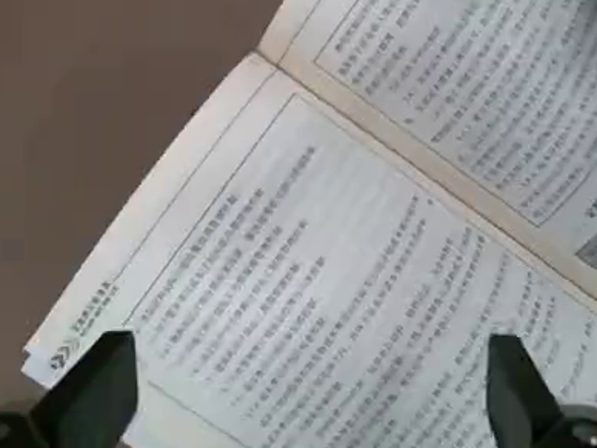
* **gripper line-up move for the book at (493, 123):** right: 7 cm; up: 5 cm
* **the book at (493, 123) offset from the fingertips along pointing direction:** 9 cm
